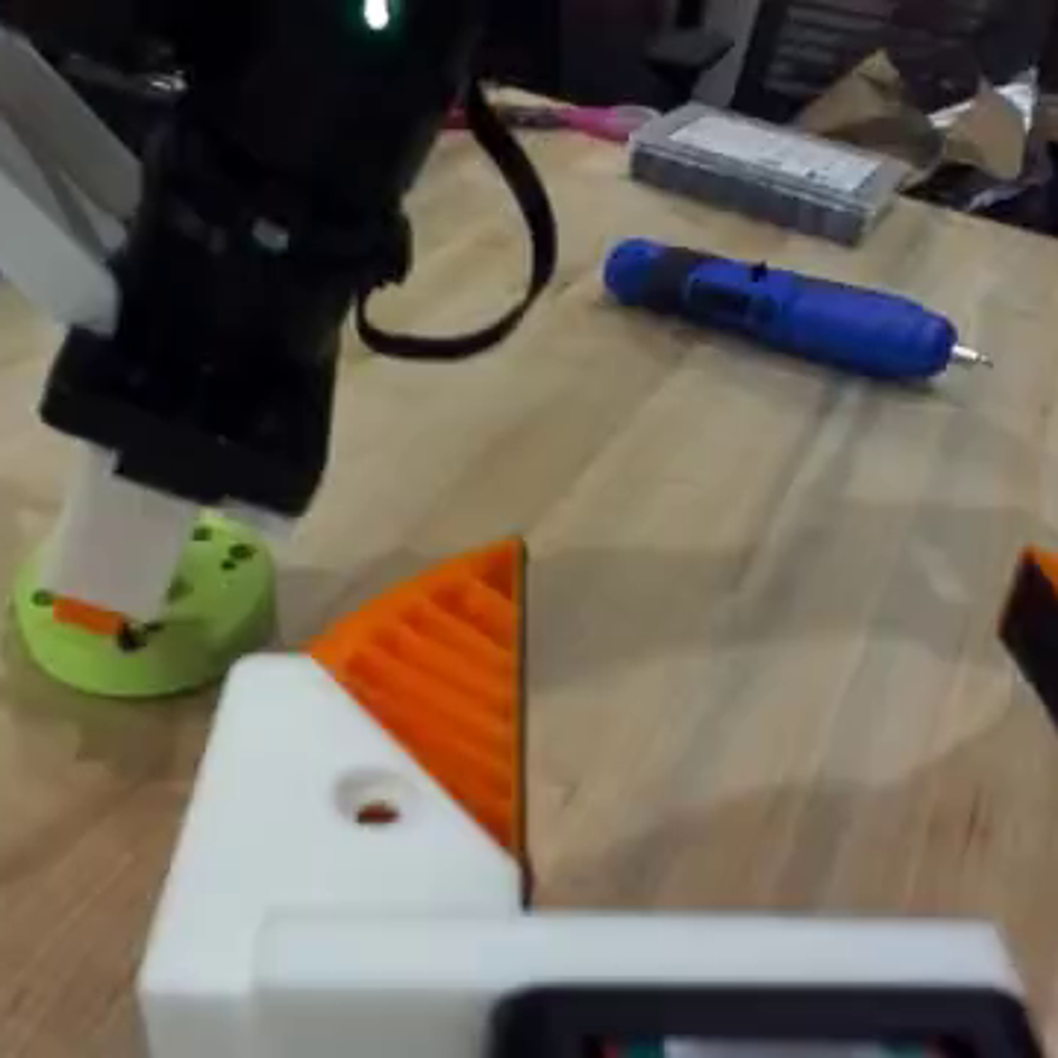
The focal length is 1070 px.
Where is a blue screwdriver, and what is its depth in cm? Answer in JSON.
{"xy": [853, 327], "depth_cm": 59.7}
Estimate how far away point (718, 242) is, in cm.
75.8
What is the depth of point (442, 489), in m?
0.48
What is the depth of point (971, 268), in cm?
78.2
